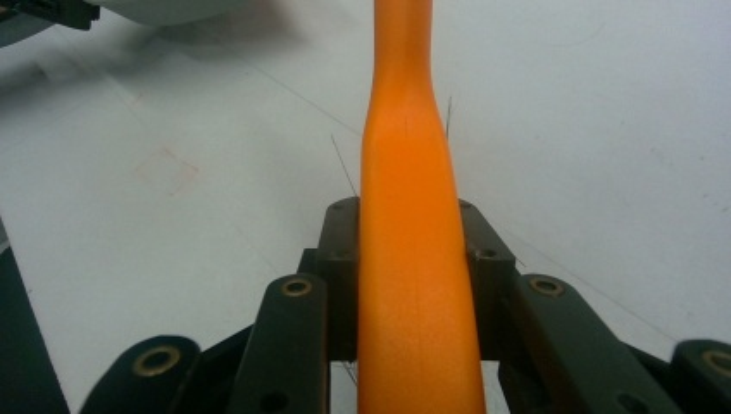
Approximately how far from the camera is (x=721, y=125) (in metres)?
0.193

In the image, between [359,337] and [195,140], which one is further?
[195,140]

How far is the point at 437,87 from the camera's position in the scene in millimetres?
245

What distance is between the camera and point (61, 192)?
0.249 meters

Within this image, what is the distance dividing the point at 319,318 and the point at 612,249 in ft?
0.524

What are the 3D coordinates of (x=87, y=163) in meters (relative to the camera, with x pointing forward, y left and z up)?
(0.261, 0.195, 0.031)

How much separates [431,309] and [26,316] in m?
0.235

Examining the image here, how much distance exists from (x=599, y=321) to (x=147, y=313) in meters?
0.199

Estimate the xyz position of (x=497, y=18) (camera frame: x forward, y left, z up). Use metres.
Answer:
(0.277, -0.099, 0.140)

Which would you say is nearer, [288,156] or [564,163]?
[564,163]

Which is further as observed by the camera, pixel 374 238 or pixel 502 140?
pixel 502 140

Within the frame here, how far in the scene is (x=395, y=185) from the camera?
8.7 cm

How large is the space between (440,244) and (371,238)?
0.048ft

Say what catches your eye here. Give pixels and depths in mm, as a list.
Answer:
- orange handle (411, 214): 83 mm

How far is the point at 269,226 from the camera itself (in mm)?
205

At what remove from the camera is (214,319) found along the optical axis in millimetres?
180

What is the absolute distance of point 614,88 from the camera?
0.219m

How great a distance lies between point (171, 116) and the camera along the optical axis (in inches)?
10.81
